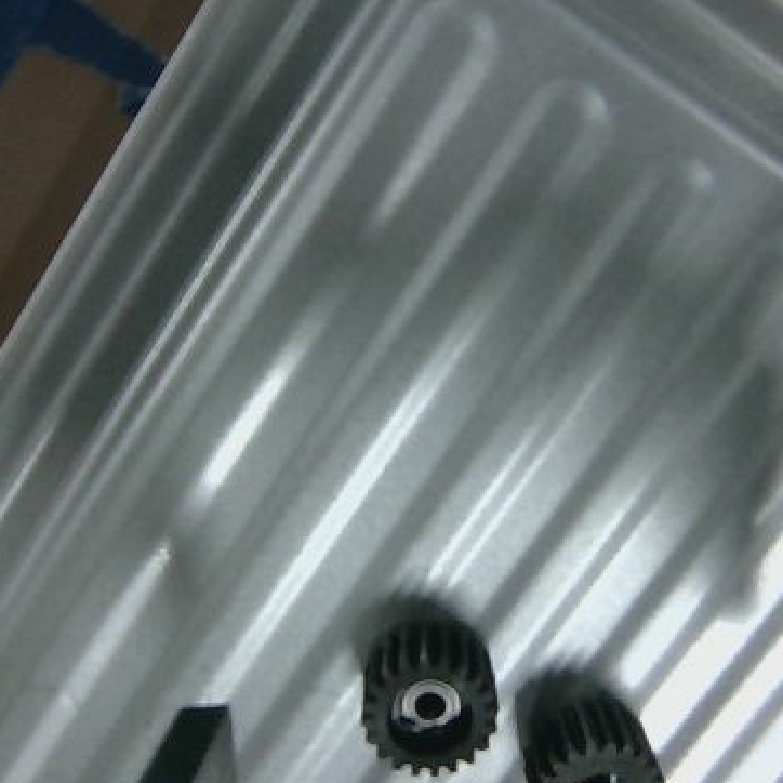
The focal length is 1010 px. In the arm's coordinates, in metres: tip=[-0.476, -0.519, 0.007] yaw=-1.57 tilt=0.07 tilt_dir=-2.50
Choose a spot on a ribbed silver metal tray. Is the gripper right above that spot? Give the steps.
Ribbed silver metal tray: at (409, 104)
Going straight down, the gripper lands at: (526, 693)
Gap right in the picture ≈ -0.017 m
Gap up in the picture ≈ 0.096 m
Picture right, in the arm's axes = (cos(yaw), sin(yaw)) = (cos(-1.57), sin(-1.57)) = (0.001, -1.000)
Picture up, in the arm's axes = (-sin(yaw), cos(yaw)) = (1.000, 0.001)
Move = gap right × picture right + gap up × picture up = -0.017 × (0.001, -1.000) + 0.096 × (1.000, 0.001) = (0.096, 0.017) m
Goal = tip + move = (-0.476, -0.519) + (0.096, 0.017) = (-0.380, -0.502) m
Distance to move = √(0.096² + 0.017²) = 0.097 m
Lined up (within 0.02 m)? 0.097 ≥ 0.02, so no
